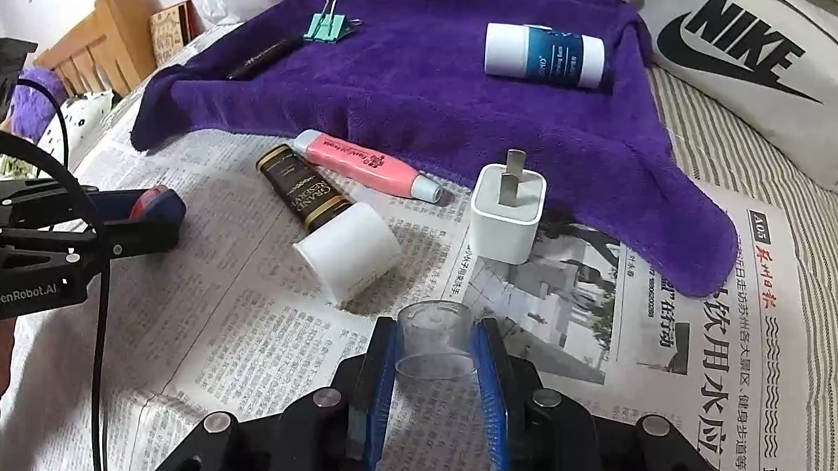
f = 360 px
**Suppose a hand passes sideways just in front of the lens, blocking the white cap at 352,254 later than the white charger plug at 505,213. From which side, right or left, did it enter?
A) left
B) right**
B) right

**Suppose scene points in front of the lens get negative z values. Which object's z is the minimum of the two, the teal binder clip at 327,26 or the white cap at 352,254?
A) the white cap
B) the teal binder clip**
B) the teal binder clip

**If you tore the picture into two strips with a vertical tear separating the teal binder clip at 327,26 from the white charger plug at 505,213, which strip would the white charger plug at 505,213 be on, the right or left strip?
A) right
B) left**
A) right

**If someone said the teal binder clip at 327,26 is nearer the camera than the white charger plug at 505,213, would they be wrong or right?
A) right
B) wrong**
B) wrong

